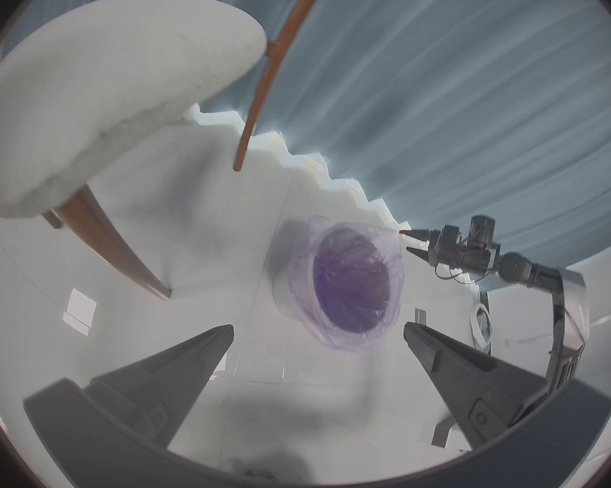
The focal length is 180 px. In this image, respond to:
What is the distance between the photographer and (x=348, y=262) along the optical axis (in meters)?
0.461

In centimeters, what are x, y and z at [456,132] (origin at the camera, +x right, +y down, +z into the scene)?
(50.7, -37.6, 44.1)

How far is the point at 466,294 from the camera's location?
4.291 ft

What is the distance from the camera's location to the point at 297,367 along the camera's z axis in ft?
1.531

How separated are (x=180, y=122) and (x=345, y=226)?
65.5cm

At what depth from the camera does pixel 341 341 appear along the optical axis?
1.015 feet

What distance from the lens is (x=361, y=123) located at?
0.548 metres

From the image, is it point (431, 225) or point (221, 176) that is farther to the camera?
point (431, 225)

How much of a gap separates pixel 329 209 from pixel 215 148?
47.2 centimetres

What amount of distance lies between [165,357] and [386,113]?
26.75 inches

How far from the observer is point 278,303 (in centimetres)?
50.3

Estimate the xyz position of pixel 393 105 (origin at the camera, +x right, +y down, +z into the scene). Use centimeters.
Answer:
(26.4, -42.3, 43.8)

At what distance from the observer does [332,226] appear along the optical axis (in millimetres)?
360

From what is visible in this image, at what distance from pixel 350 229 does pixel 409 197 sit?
59.2 cm

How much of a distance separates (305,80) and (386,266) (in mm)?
600

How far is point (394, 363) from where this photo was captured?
64.4cm

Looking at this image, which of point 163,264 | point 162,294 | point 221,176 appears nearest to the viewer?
point 162,294

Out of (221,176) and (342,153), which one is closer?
(221,176)

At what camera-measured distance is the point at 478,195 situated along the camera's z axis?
60.4cm

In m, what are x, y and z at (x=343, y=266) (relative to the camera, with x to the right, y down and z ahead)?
(0.100, 0.059, 0.479)

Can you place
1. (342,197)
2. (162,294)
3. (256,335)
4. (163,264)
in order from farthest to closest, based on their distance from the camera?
(342,197)
(256,335)
(163,264)
(162,294)

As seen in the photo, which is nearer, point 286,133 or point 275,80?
point 275,80

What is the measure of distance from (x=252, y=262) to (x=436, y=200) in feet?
2.603
